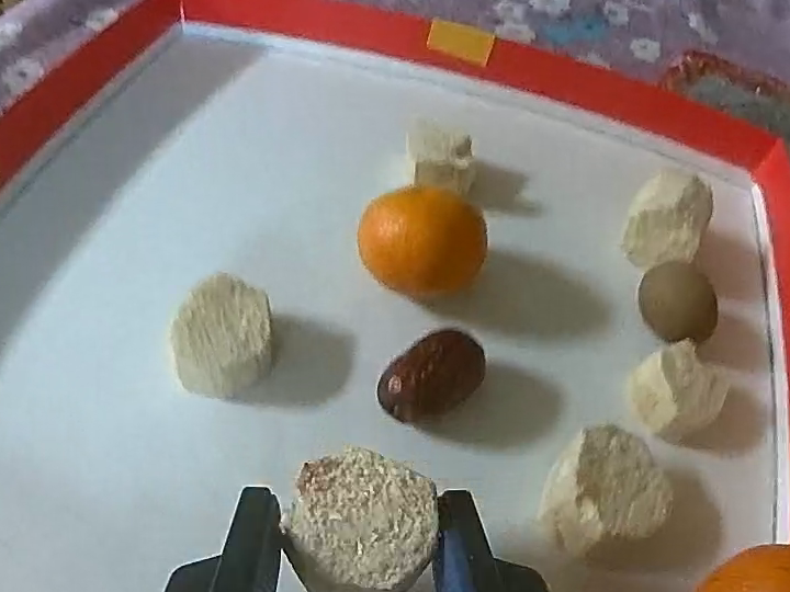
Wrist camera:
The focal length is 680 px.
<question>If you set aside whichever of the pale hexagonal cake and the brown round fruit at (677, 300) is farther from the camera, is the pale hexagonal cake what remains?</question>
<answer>yes</answer>
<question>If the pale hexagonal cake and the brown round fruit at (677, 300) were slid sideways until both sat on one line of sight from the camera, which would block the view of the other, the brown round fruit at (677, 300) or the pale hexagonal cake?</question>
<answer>the pale hexagonal cake</answer>
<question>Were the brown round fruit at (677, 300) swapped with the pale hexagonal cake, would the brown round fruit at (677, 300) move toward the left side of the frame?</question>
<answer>yes</answer>
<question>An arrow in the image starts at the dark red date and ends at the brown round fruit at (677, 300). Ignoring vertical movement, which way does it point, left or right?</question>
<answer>right</answer>
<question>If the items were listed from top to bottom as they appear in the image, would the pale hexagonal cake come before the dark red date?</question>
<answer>no</answer>
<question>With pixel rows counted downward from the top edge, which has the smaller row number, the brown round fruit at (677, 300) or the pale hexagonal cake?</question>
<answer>the brown round fruit</answer>
